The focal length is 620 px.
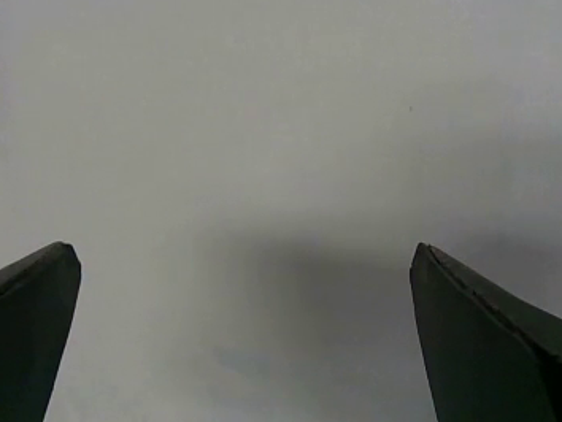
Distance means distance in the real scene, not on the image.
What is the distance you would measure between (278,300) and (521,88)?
11.3cm

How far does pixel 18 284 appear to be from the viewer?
0.12m

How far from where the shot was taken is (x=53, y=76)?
23.9 cm

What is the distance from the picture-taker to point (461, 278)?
12.0cm

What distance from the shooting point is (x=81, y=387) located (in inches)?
10.60

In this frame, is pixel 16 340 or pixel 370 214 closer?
pixel 16 340

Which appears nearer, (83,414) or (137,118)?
(137,118)

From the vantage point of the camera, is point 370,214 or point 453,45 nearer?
point 453,45

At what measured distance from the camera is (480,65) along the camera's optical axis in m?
0.20

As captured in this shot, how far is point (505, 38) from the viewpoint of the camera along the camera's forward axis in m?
0.19

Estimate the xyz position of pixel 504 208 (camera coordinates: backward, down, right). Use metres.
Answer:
(-0.206, -0.001, 0.073)

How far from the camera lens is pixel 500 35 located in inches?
7.63

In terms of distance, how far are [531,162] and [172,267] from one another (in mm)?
136

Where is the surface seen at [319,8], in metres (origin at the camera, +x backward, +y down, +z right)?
(-0.207, -0.068, 0.013)

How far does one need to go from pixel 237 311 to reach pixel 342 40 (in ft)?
0.36

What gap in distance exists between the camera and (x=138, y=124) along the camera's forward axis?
0.23 meters

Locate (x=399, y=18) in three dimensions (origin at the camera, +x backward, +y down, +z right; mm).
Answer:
(-201, -63, 38)

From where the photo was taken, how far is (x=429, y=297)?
0.14 metres

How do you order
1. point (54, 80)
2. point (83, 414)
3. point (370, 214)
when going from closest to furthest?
point (370, 214)
point (54, 80)
point (83, 414)

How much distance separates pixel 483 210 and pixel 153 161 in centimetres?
12.1

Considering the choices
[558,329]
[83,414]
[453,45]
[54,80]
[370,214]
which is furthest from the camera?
[83,414]

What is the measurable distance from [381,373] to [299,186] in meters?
0.07

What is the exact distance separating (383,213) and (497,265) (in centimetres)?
4.2
